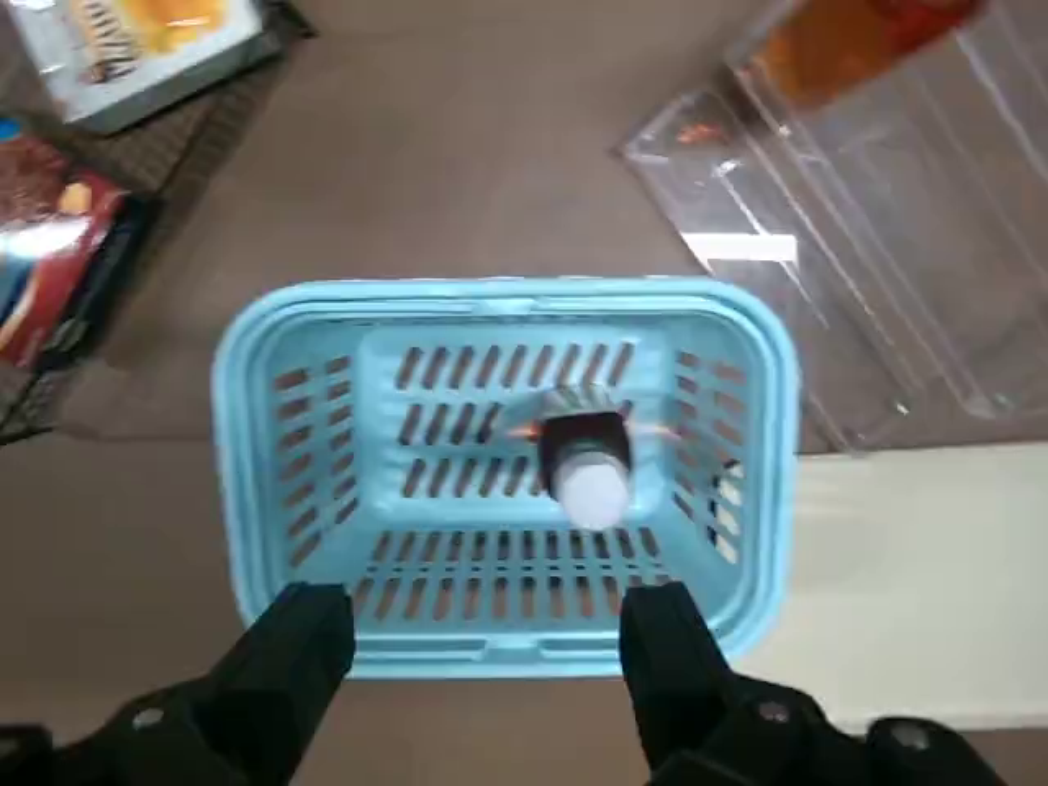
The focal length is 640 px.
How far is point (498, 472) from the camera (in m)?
0.538
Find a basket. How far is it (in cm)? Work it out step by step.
Pixel: (271, 492)
Edge pixels: (220, 481), (794, 476)
Apparent span = √((794 − 220)² + (481 − 476)²) = 574 px
Physical span ≈ 32.2 cm
Distance from the camera = focal length × physical span / apparent span = 640 × 32.2 / 574 = 35.9 cm
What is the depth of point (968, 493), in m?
0.540
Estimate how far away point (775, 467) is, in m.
0.358
